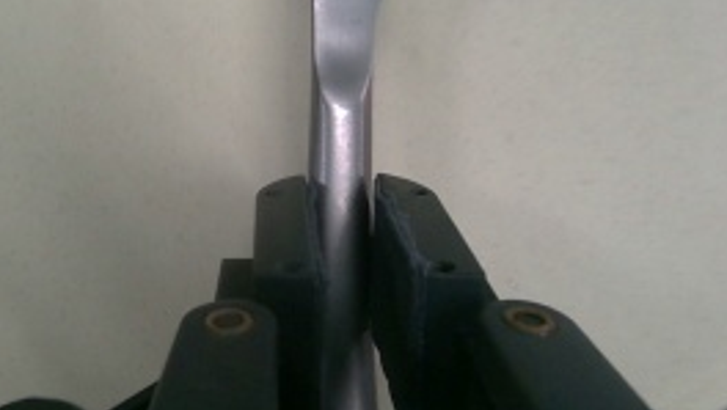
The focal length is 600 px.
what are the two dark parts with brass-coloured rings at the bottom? the gripper's fingers
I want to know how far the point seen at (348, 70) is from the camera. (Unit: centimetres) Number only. 10.7
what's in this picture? a robot gripper with dark fingers is around a shiny silver metal object, with a plain pale surface behind it.
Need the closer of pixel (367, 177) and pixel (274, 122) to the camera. pixel (367, 177)
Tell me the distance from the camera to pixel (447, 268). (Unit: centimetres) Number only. 8.0
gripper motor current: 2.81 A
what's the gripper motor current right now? 2.81 A
